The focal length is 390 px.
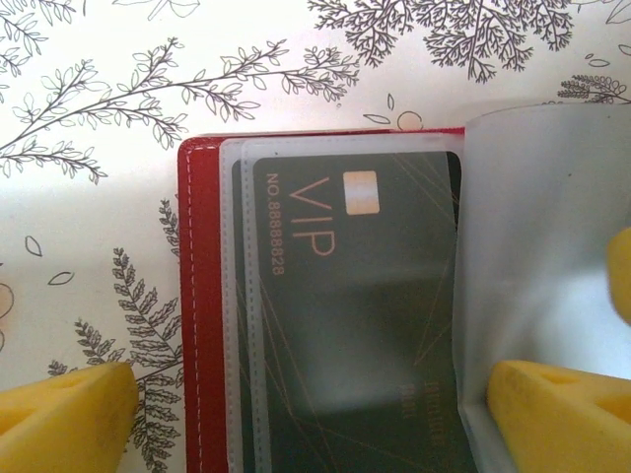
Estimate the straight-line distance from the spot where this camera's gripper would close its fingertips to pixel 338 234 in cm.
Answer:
3.5

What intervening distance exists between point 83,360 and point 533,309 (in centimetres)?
11.3

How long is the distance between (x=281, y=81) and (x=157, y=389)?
92 mm

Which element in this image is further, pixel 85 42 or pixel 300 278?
pixel 85 42

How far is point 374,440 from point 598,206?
0.073 m

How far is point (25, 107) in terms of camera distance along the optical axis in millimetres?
111

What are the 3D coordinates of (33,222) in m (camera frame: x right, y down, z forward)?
(-0.079, -0.004, 0.105)

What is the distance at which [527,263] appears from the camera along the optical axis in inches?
3.46

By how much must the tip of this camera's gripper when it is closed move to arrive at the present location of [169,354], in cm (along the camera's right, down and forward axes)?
(-4.1, -0.4, 0.6)

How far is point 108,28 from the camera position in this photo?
0.116 m

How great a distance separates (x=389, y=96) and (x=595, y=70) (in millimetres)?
64

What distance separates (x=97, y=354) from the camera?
100 mm

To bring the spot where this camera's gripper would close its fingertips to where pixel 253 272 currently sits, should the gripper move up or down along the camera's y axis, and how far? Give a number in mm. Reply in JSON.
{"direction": "up", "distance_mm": 26}

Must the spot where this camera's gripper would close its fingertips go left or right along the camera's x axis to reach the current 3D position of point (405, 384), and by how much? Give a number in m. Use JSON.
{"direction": "right", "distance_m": 0.019}

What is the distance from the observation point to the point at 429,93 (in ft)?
0.372

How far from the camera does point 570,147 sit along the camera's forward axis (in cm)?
8.3

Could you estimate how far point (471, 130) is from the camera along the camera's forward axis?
0.321ft

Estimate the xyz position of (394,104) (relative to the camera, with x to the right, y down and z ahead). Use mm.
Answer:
(22, -39, 113)

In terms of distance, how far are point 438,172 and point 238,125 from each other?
0.189 ft

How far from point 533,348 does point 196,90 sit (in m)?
0.113

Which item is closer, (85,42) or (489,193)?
(489,193)

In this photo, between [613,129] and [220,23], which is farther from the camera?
[220,23]

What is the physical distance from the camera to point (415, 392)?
91 mm

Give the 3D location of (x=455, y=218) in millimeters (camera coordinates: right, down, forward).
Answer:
(34, -5, 96)

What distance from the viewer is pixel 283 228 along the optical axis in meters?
0.094
